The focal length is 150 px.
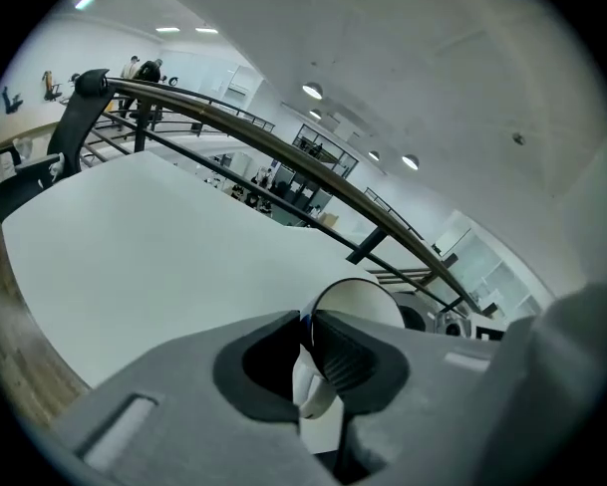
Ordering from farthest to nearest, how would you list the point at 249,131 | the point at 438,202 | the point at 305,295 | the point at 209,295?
the point at 438,202, the point at 249,131, the point at 305,295, the point at 209,295

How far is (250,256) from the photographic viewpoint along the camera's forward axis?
0.393m

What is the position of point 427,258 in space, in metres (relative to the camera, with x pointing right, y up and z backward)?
(0.734, -0.095, -0.745)

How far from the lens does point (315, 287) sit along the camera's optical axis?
1.474ft

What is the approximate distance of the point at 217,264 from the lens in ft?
1.052

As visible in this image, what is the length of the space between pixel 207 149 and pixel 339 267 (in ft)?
13.092

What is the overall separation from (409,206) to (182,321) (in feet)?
22.486

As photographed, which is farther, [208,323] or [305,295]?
[305,295]

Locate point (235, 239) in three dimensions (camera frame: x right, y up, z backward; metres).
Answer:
(-0.190, 0.009, -0.403)

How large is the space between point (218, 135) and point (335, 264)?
4.714 meters

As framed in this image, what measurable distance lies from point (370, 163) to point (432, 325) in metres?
7.476

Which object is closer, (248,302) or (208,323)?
(208,323)

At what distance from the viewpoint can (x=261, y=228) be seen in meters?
0.499

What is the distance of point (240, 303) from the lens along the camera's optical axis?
29.0cm

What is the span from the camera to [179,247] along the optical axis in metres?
0.288

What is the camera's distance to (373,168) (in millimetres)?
6071

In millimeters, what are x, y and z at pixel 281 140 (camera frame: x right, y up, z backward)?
(-85, 389, -505)

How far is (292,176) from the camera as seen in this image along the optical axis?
7.053m

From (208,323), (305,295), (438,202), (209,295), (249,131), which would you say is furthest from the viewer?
(438,202)

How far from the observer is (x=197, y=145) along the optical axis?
2.431 m

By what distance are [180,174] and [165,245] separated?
0.344 m

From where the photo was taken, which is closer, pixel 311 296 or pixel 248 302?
pixel 248 302

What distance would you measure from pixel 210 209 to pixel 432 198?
6.634m
